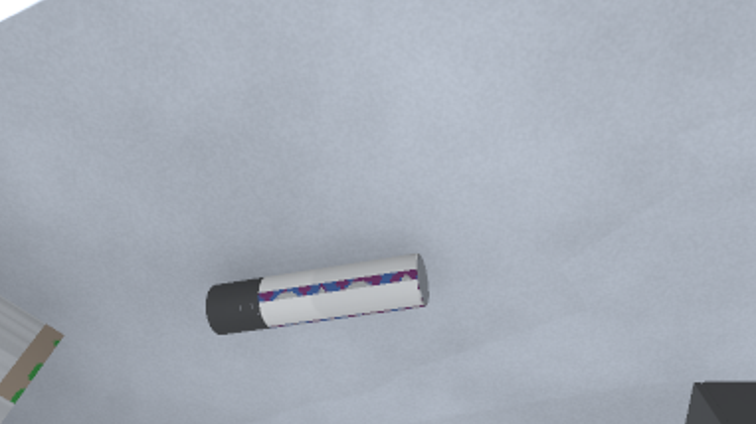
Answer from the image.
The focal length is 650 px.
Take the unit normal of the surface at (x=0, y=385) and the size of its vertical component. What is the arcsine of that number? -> about 0 degrees
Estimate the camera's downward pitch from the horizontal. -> about 56 degrees
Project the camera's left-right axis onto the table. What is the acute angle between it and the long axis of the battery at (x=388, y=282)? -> about 15 degrees
